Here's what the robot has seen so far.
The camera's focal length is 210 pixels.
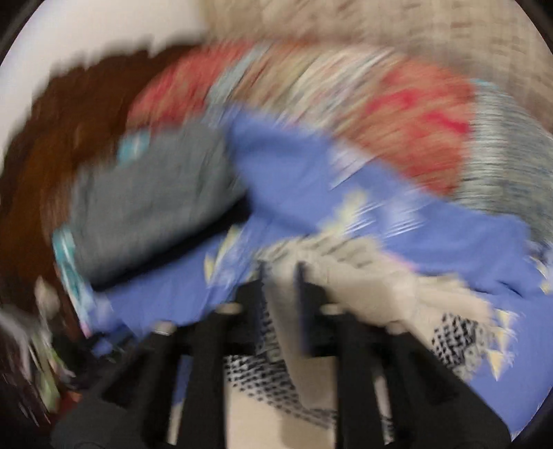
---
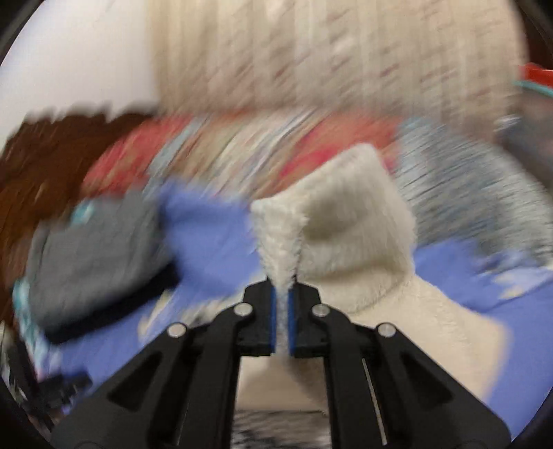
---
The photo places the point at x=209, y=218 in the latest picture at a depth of 46 cm.
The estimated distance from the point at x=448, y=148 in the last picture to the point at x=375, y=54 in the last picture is 61 cm.
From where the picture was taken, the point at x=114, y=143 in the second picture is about 82 cm away.
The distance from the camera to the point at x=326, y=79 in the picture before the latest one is 41 cm.
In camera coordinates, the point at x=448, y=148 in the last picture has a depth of 39 cm.
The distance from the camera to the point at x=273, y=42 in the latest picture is 74 cm.
